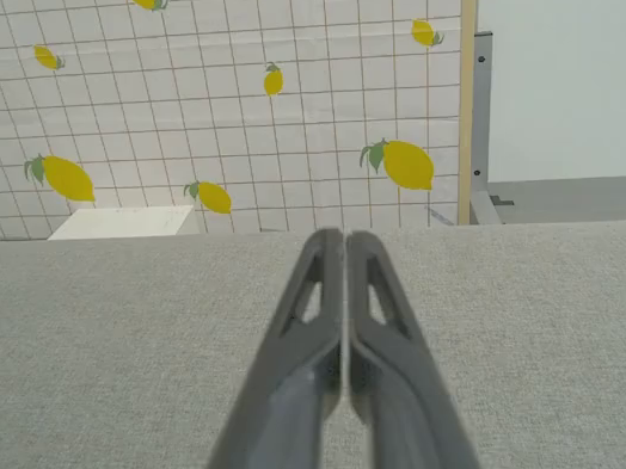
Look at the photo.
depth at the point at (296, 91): 0.916 m
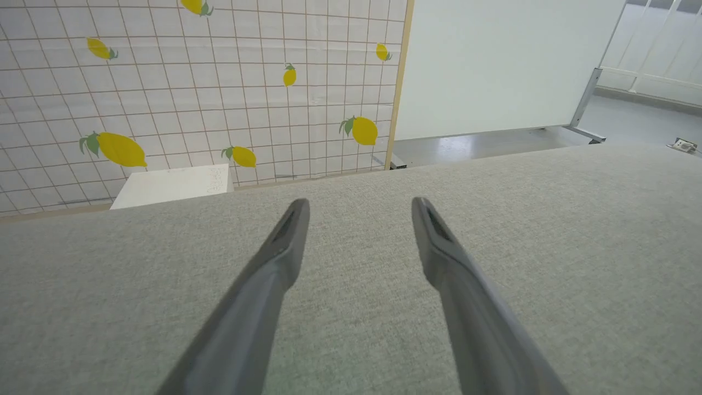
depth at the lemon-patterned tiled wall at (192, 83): 0.575 m
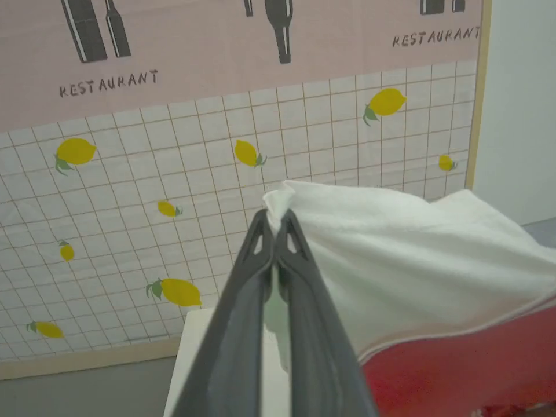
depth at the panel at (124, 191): 0.543 m
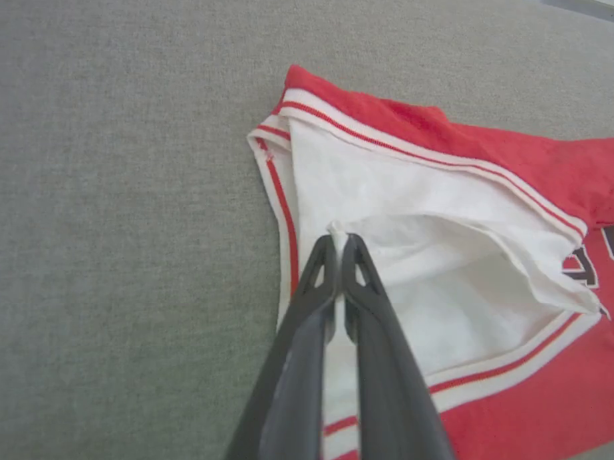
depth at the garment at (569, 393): 0.151 m
